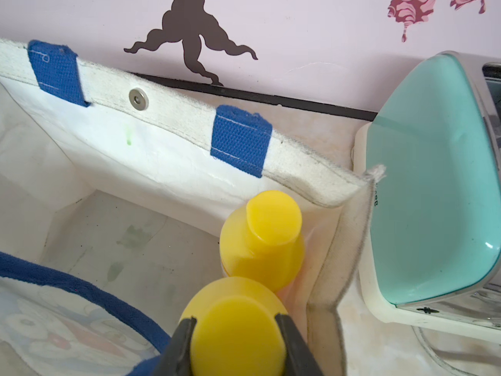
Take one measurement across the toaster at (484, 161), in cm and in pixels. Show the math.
Real size ≈ 28.6 cm
Edges: (484, 57), (484, 339)
Size in the image = 339 - 57 = 282 px
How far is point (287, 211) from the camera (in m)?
0.129
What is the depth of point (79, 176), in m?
0.342
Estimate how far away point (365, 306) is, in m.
0.336
